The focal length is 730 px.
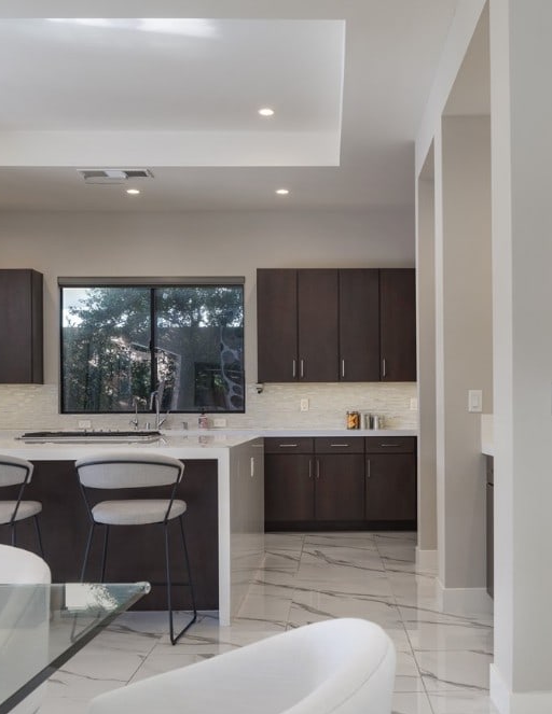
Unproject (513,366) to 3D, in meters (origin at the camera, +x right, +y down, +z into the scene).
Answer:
(0.84, 0.03, 2.60)

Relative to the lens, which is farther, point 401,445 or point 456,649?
point 401,445

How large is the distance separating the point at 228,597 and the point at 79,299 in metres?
4.13

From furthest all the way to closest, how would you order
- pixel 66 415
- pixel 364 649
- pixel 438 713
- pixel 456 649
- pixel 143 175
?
pixel 66 415 → pixel 143 175 → pixel 456 649 → pixel 438 713 → pixel 364 649

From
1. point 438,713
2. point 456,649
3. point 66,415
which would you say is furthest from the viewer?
point 66,415

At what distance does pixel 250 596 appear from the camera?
167 inches

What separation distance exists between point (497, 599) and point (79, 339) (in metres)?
5.13

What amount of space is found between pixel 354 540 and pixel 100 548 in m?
2.84

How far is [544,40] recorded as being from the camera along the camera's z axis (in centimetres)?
264

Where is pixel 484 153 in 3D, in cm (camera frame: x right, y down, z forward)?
(117, -114, 416)

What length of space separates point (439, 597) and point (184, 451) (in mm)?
1670

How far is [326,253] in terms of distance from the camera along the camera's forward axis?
23.1 feet

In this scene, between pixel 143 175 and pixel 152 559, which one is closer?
pixel 152 559

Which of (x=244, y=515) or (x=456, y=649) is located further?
(x=244, y=515)

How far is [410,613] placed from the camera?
3945 millimetres

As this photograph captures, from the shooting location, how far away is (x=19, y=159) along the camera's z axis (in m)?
5.52

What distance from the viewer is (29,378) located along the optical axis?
21.7 ft

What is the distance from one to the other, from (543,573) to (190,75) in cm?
353

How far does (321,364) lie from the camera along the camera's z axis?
22.0ft

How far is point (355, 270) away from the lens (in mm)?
6730

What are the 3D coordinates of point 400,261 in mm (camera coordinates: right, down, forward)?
(1190, -916, 7038)

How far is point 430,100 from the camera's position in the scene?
446 centimetres

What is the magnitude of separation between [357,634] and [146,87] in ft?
14.0
